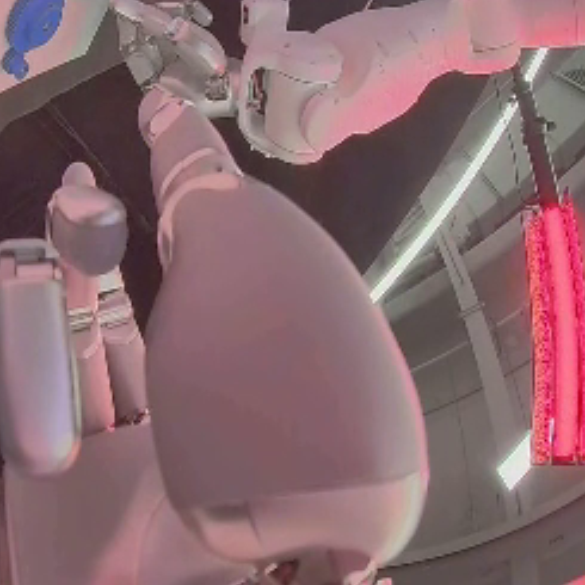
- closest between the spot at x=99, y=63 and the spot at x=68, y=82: the spot at x=68, y=82
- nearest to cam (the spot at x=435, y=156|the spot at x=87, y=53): the spot at x=87, y=53
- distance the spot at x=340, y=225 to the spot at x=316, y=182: 176 millimeters
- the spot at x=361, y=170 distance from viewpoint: 1228 millimeters
